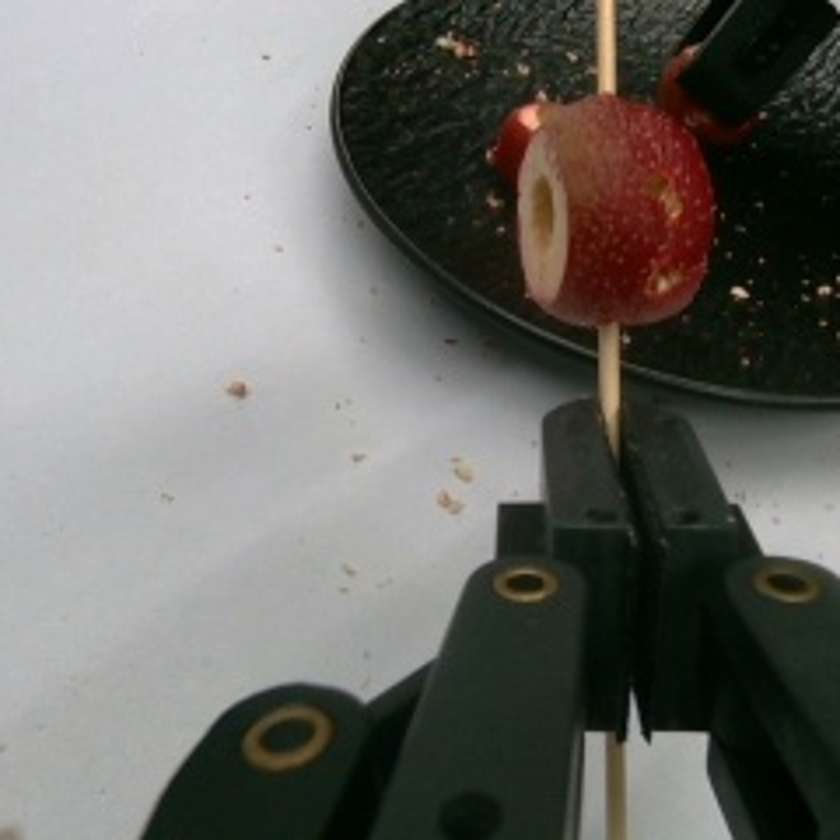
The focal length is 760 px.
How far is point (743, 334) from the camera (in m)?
0.181
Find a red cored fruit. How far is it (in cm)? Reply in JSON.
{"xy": [614, 176], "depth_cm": 7.8}
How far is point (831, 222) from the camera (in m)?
0.221
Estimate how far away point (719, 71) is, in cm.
16.5
